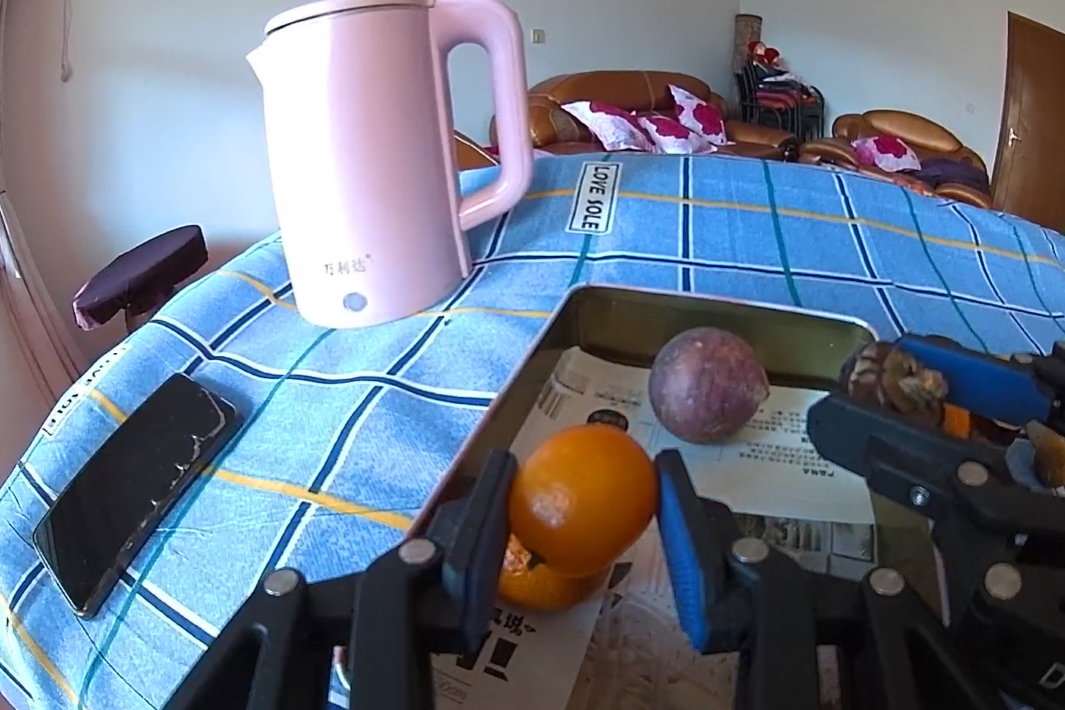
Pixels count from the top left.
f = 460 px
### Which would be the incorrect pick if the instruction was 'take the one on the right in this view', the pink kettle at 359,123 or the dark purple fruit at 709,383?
The pink kettle

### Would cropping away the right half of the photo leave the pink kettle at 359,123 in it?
Yes

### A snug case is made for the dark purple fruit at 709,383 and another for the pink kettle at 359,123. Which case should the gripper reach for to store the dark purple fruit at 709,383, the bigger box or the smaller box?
The smaller box

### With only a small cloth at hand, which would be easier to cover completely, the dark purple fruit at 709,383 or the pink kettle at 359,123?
The dark purple fruit

